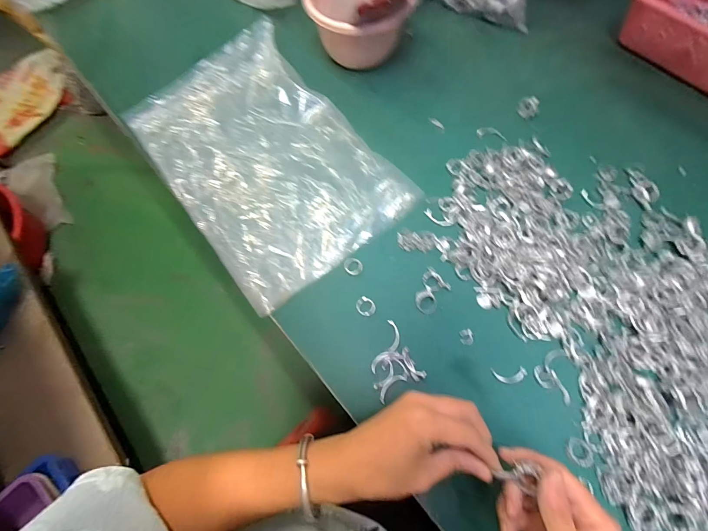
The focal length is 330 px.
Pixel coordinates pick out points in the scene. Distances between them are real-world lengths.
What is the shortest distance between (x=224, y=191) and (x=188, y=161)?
0.230ft

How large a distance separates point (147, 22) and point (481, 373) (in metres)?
0.776

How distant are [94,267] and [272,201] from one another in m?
1.095

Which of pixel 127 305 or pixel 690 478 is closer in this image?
pixel 690 478

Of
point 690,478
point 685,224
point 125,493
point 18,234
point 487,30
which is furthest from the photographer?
point 18,234

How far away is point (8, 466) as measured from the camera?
80.0 centimetres

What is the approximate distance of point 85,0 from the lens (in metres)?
0.573

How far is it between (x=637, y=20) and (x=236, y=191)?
613mm

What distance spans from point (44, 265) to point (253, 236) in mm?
1181

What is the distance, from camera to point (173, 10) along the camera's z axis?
1.935 feet

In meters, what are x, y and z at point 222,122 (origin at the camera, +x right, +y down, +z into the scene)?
(-0.187, -0.203, 0.471)

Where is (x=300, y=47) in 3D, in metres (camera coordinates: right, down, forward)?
(-0.086, -0.352, 0.533)

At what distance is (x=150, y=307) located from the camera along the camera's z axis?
115.3 cm

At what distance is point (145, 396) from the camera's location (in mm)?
1031

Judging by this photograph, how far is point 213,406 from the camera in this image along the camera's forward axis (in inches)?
42.14

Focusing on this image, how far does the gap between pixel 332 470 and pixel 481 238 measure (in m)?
0.295

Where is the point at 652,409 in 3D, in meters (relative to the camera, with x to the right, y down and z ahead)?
(0.291, 0.141, 0.323)

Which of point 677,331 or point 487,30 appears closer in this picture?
point 677,331

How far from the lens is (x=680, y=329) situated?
0.355m

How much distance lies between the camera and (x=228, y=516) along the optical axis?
0.859 ft

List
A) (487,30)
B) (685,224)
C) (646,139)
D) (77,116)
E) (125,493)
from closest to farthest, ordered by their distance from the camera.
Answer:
(125,493) → (685,224) → (646,139) → (487,30) → (77,116)

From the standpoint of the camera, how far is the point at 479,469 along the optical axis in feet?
0.786

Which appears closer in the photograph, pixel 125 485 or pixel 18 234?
pixel 125 485
